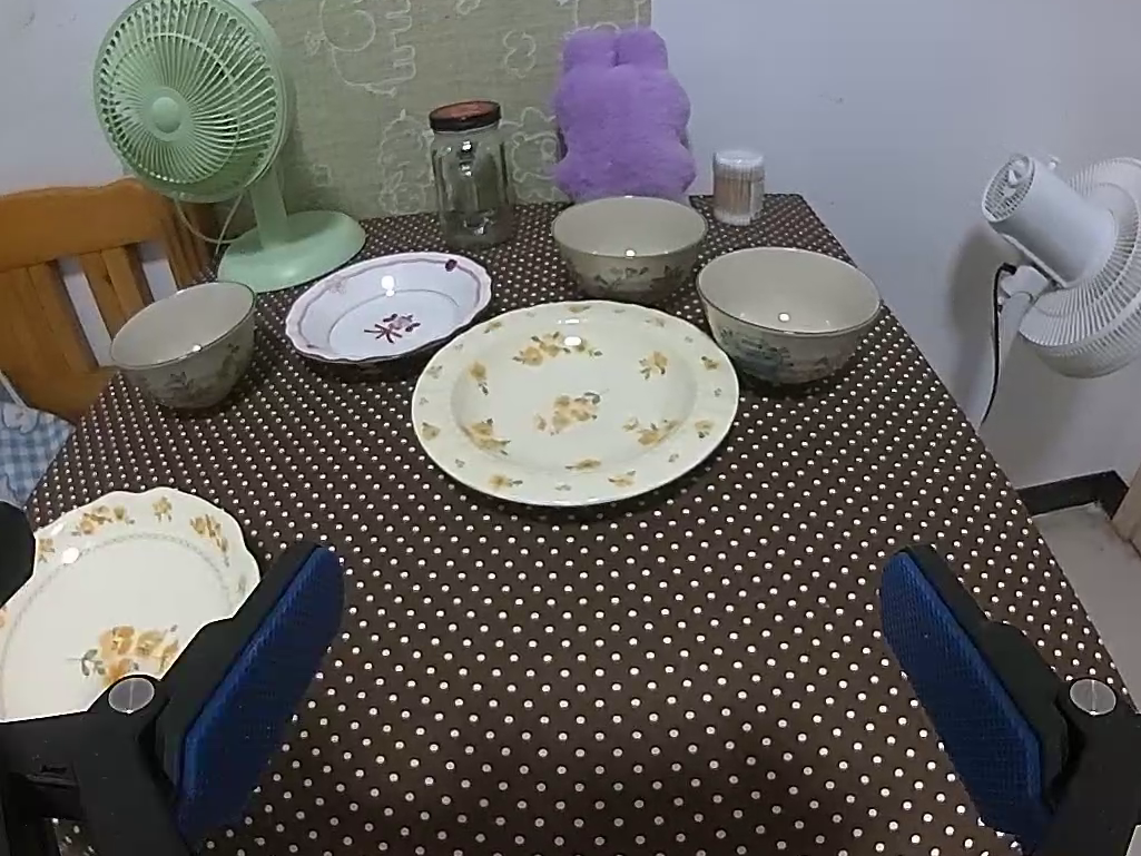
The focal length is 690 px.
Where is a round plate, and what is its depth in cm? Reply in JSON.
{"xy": [574, 401], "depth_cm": 46.1}
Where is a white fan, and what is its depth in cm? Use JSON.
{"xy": [1093, 262], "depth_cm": 63.7}
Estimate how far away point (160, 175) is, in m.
0.528
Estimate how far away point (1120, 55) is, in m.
0.693
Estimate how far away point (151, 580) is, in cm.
32.1
